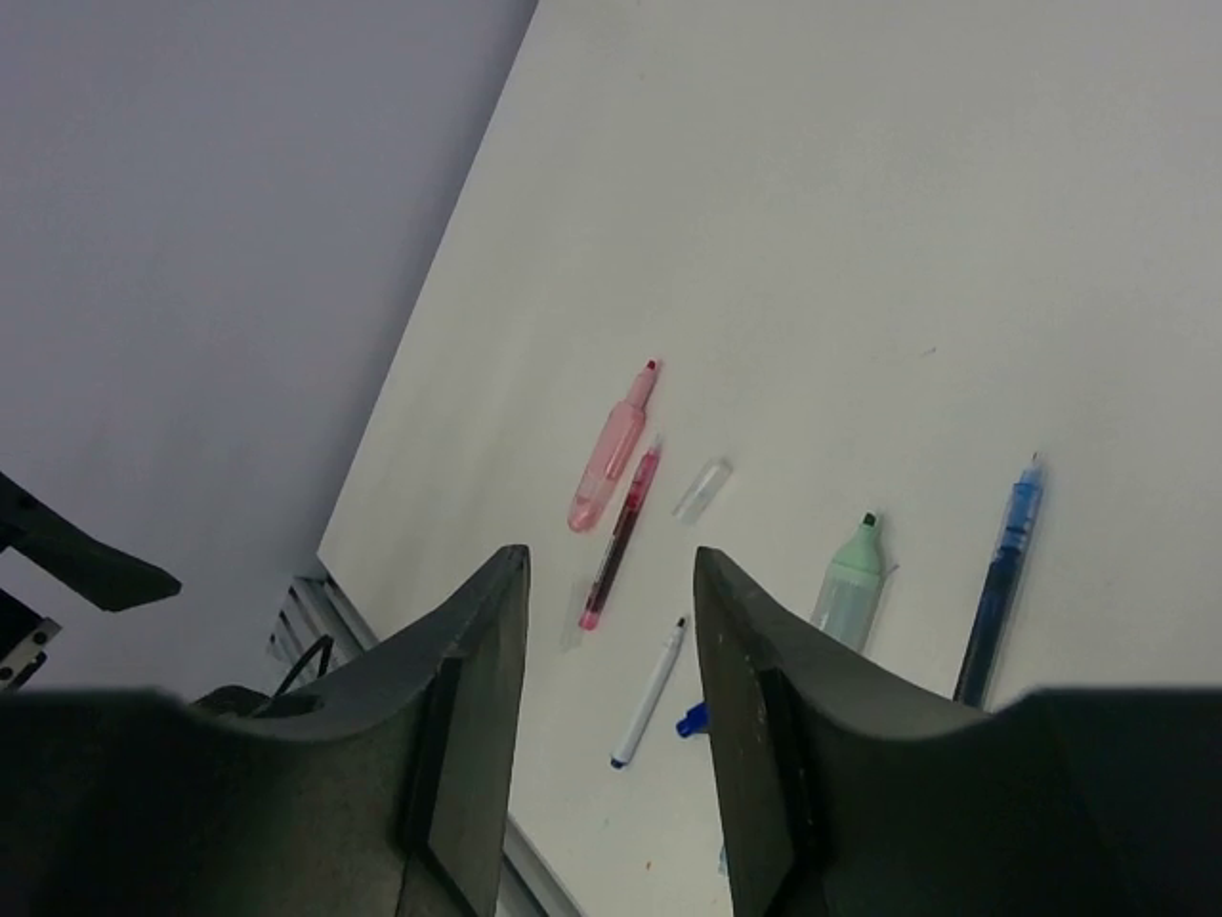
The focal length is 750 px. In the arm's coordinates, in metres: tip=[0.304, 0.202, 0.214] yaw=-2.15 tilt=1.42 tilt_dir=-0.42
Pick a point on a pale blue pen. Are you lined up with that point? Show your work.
Pale blue pen: at (1024, 497)
Spot straight below the gripper: (1009, 693)
Offset right in the picture ≈ 0.025 m
Offset up in the picture ≈ 0.068 m
Picture right, in the arm's axes = (cos(yaw), sin(yaw)) = (cos(-2.15), sin(-2.15)) = (-0.547, -0.837)
Picture up, in the arm's axes = (-sin(yaw), cos(yaw)) = (0.837, -0.547)
Move = offset right · picture right + offset up · picture up = 0.025 · (-0.547, -0.837) + 0.068 · (0.837, -0.547) = (0.043, -0.058) m
Target = tip + move = (0.304, 0.202) + (0.043, -0.058) = (0.347, 0.144) m
Length of the move = √(0.043² + (-0.058)²) = 0.072 m
Lined up (within 0.02 m)? 0.072 ≥ 0.02, so no
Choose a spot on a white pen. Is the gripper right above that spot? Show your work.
White pen: at (625, 749)
Spot straight below the gripper: (1009, 693)
Offset right in the picture ≈ -0.201 m
Offset up in the picture ≈ 0.000 m
Picture right, in the arm's axes = (cos(yaw), sin(yaw)) = (cos(-2.15), sin(-2.15)) = (-0.547, -0.837)
Picture up, in the arm's axes = (-sin(yaw), cos(yaw)) = (0.837, -0.547)
Move = offset right · picture right + offset up · picture up = -0.201 · (-0.547, -0.837) + 0.000 · (0.837, -0.547) = (0.110, 0.168) m
Target = tip + move = (0.304, 0.202) + (0.110, 0.168) = (0.414, 0.370) m
Length of the move = √(0.110² + 0.168²) = 0.201 m
Lined up (within 0.02 m)? 0.201 ≥ 0.02, so no
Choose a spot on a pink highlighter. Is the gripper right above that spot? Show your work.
Pink highlighter: at (625, 421)
Spot straight below the gripper: (1009, 693)
Offset right in the picture ≈ -0.181 m
Offset up in the picture ≈ 0.190 m
Picture right, in the arm's axes = (cos(yaw), sin(yaw)) = (cos(-2.15), sin(-2.15)) = (-0.547, -0.837)
Picture up, in the arm's axes = (-sin(yaw), cos(yaw)) = (0.837, -0.547)
Move = offset right · picture right + offset up · picture up = -0.181 · (-0.547, -0.837) + 0.190 · (0.837, -0.547) = (0.258, 0.048) m
Target = tip + move = (0.304, 0.202) + (0.258, 0.048) = (0.562, 0.250) m
Length of the move = √(0.258² + 0.048²) = 0.262 m
Lined up (within 0.02 m)? 0.262 ≥ 0.02, so no
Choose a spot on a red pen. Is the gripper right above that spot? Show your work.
Red pen: at (642, 478)
Spot straight below the gripper: (1009, 693)
Offset right in the picture ≈ -0.173 m
Offset up in the picture ≈ 0.148 m
Picture right, in the arm's axes = (cos(yaw), sin(yaw)) = (cos(-2.15), sin(-2.15)) = (-0.547, -0.837)
Picture up, in the arm's axes = (-sin(yaw), cos(yaw)) = (0.837, -0.547)
Move = offset right · picture right + offset up · picture up = -0.173 · (-0.547, -0.837) + 0.148 · (0.837, -0.547) = (0.219, 0.064) m
Target = tip + move = (0.304, 0.202) + (0.219, 0.064) = (0.523, 0.266) m
Length of the move = √(0.219² + 0.064²) = 0.228 m
Lined up (within 0.02 m)? 0.228 ≥ 0.02, so no
